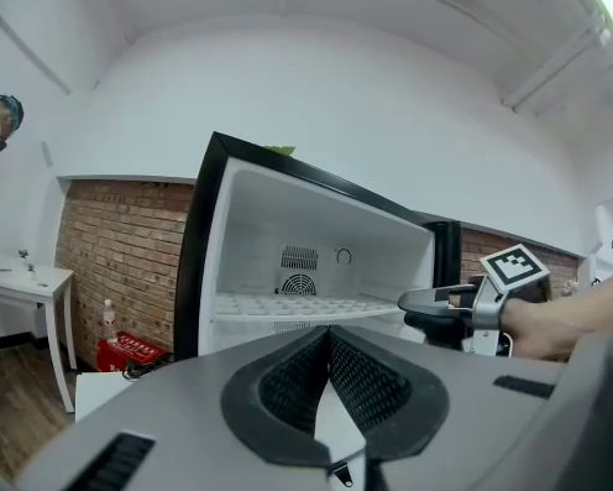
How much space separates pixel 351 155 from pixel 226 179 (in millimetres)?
803

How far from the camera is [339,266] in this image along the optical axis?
0.464 metres

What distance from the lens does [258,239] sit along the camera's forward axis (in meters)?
0.376

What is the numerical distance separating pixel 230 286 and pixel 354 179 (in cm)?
69.3

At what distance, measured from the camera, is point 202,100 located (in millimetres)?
836

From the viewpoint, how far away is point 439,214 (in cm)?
79.4

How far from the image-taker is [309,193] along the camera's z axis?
0.205 meters

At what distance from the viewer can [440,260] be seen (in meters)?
0.310

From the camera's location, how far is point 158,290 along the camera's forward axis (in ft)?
2.820

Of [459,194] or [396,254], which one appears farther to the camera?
[459,194]

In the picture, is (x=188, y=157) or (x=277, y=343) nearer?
(x=277, y=343)

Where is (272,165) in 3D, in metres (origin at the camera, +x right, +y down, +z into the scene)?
(-0.035, -0.080, 0.176)

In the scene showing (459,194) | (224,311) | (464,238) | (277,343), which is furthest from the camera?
(464,238)

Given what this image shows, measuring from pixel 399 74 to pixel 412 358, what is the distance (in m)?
1.537

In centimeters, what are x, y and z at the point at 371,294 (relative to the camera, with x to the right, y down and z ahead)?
(15.8, 12.3, 43.4)

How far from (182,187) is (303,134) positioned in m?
0.718

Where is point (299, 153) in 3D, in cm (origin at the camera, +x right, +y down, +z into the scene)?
(-3.7, -42.4, 81.1)

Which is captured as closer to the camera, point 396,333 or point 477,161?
point 396,333

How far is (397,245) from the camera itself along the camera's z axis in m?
0.377

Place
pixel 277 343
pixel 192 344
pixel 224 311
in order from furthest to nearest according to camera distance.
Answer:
1. pixel 224 311
2. pixel 192 344
3. pixel 277 343

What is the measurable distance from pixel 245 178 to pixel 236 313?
14.8 centimetres

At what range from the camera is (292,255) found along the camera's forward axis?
40.8cm

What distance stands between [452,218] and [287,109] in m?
1.037
